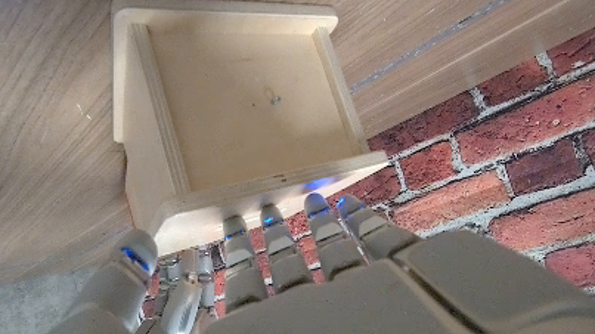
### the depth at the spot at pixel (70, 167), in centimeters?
approximately 24.9 cm

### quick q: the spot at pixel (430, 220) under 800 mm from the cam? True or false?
true

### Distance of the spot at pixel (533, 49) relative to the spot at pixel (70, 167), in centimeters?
approximately 59.7 cm

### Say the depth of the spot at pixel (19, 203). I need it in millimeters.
approximately 273 mm

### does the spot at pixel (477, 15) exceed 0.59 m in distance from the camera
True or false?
false

